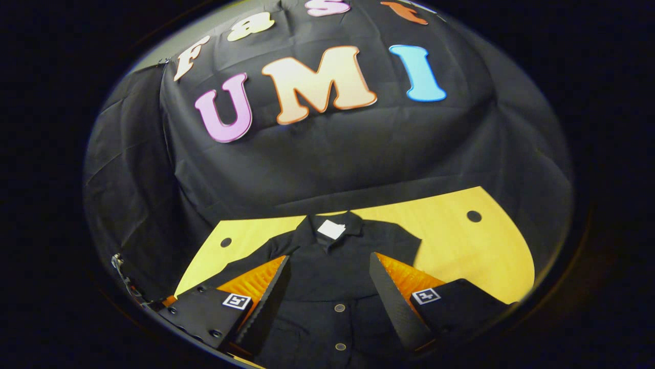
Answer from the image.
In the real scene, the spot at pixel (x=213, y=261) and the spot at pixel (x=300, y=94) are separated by 70.0 cm, point to point.
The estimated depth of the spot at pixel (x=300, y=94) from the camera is 46.6 cm.
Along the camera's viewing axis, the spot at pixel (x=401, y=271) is 10.4 cm out.
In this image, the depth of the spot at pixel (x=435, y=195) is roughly 66.2 cm.
